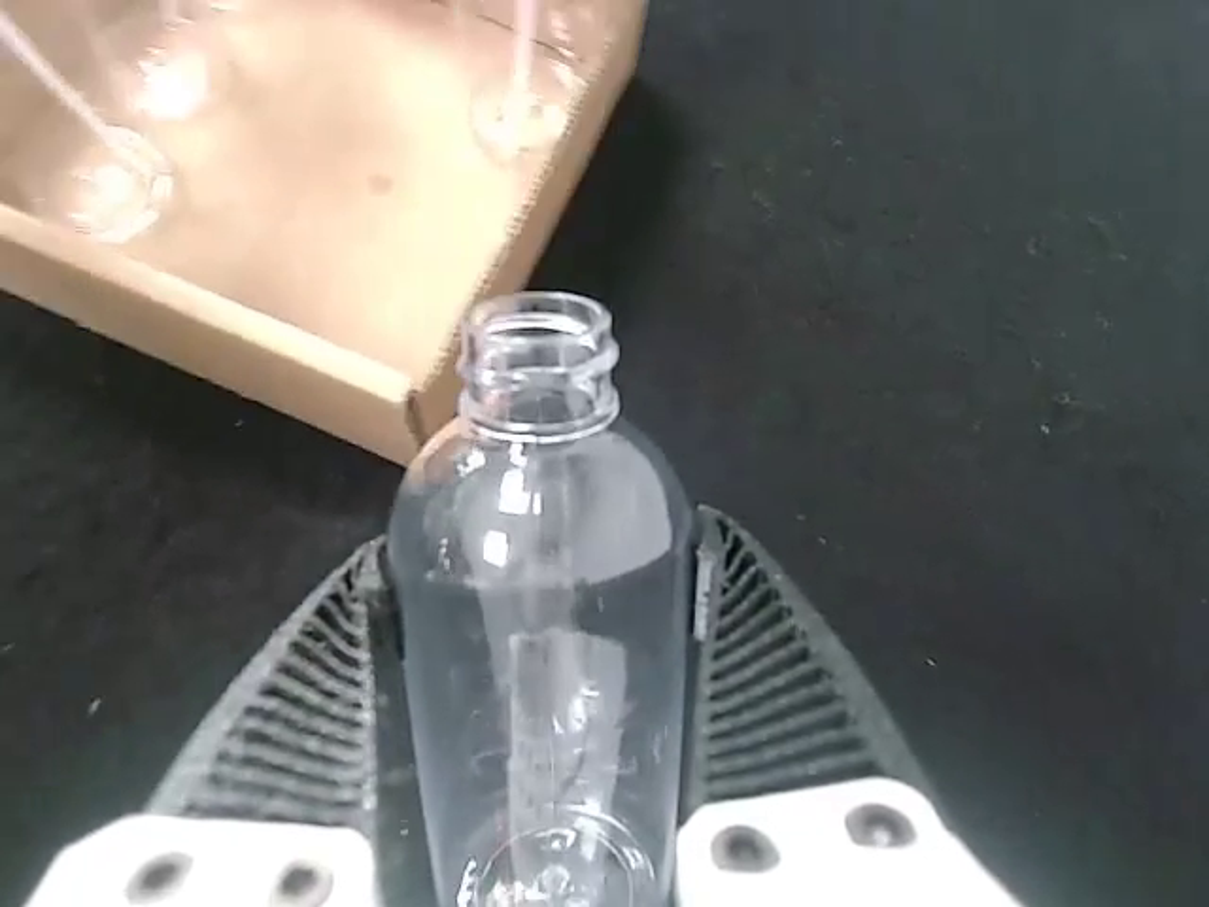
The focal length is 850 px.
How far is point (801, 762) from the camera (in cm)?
8.7
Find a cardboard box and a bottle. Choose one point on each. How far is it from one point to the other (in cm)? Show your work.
Cardboard box: pixel (342, 218), depth ≈ 24.5 cm
Bottle: pixel (539, 539), depth ≈ 11.2 cm
Gap in the image plane ≈ 10.0 cm
Depth gap = 24.5 − 11.2 = 13.3 cm
Straight-line distance = √(gap in the image plane² + depth gap²) = √(10.0² + 13.3²) = 16.6 cm
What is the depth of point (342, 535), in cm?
21.5
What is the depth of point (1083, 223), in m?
0.26
